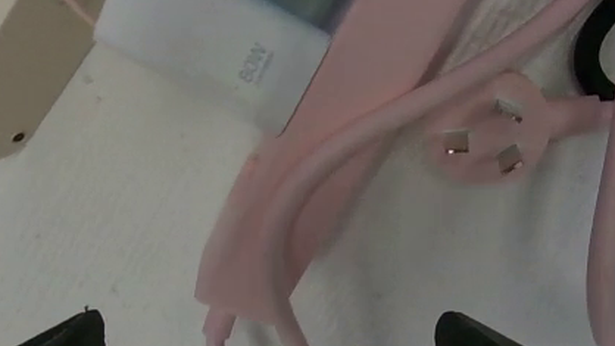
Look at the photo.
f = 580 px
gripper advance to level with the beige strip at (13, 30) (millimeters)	96
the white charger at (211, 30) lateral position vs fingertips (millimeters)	left: 15
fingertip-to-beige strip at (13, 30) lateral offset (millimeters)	left: 84
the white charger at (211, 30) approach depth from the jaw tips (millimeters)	59
